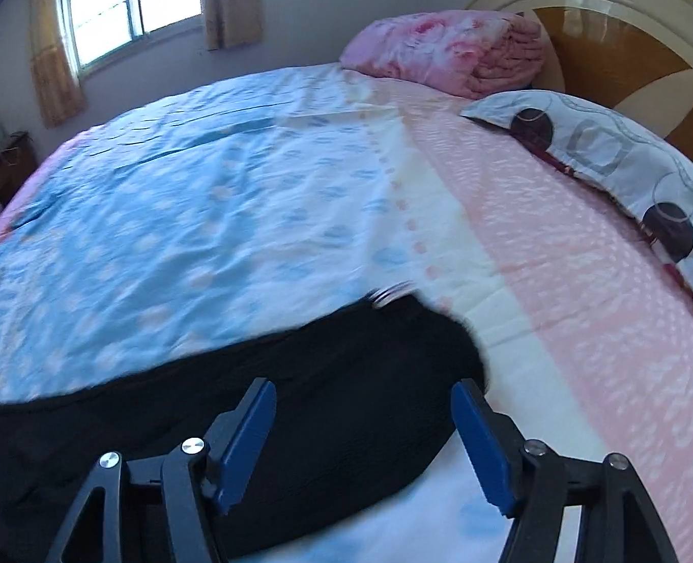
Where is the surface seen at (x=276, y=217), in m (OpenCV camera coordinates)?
(-0.076, -0.070, 0.326)

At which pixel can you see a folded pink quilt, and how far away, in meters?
(450, 52), 0.574 meters

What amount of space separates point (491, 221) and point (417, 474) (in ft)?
0.864

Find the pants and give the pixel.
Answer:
(333, 408)

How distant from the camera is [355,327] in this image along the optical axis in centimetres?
23.4

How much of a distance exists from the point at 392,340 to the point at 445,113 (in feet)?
1.590

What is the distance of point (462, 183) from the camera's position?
0.355 m

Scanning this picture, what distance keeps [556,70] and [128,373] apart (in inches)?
44.55

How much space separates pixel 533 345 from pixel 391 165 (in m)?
0.278

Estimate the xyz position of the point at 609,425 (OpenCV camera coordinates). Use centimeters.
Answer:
(19.0, 10.1, 14.7)

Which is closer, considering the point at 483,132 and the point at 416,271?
the point at 416,271

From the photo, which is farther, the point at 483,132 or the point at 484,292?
the point at 483,132

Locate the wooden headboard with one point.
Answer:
[637, 52]

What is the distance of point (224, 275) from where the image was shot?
10.76 inches

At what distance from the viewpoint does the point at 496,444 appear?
68mm

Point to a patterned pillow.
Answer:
(637, 174)

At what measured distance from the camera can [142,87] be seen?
1373mm

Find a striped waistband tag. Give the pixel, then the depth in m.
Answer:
(388, 297), 0.253 m

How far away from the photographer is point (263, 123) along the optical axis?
519 mm

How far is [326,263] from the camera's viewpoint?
0.917ft

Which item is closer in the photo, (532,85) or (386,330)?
(386,330)

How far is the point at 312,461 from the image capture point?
0.168 meters
